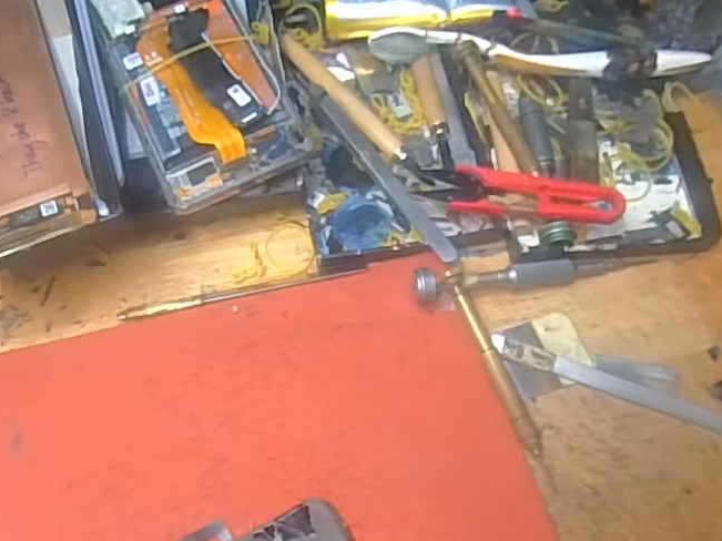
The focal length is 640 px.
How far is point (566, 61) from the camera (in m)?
0.35
